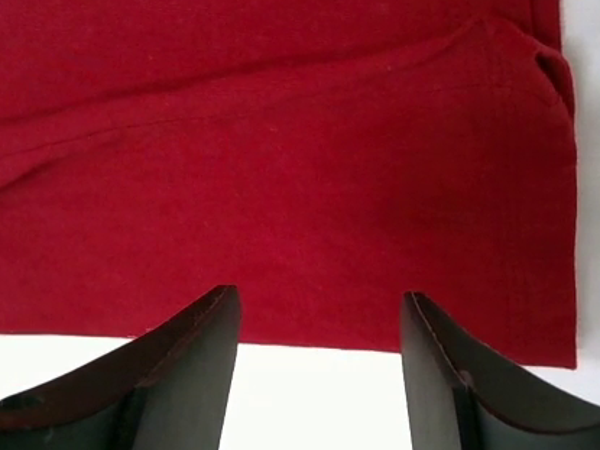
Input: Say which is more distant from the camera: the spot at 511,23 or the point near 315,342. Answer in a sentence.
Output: Measured from the camera, the farther of the spot at 511,23 and the point near 315,342 is the point near 315,342.
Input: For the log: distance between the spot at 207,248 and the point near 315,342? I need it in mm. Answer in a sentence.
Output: The distance separating the spot at 207,248 and the point near 315,342 is roughly 66 millimeters.
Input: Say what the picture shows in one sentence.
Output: A piece of red fabric lies on a white surface, with two dark gripper fingers reaching in from the bottom corners.
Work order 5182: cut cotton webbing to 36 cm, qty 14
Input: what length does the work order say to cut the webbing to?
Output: The webbing should be cut to 36 cm.
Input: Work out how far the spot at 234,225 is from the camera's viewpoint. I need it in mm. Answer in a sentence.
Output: The camera is separated from the spot at 234,225 by 241 millimeters.
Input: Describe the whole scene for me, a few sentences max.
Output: Plain red fabric covers most of the view, with a fold or crease running across its upper part and a small tuck near the right edge. It rests on a white surface that shows along the bottom and right side. Two dark gripper fingers are visible at the lower left and lower right.
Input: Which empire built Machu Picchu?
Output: The Inca Empire
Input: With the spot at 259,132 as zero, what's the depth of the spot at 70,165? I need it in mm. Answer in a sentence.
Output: From the viewpoint, the spot at 70,165 is farther than the spot at 259,132 by approximately 45 millimeters.
